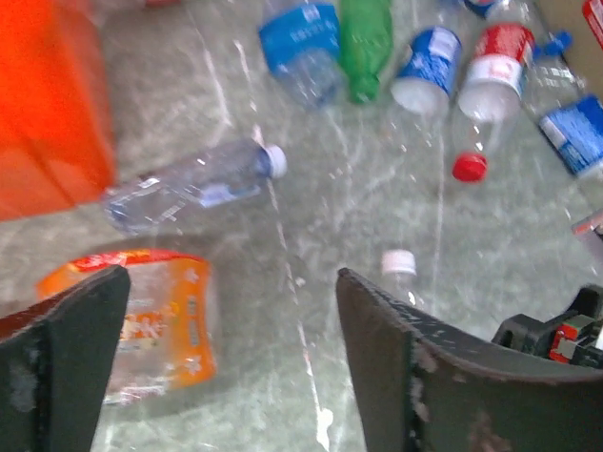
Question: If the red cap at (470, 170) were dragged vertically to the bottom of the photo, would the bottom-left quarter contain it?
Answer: No.

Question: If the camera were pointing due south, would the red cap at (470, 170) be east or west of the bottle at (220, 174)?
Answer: West.

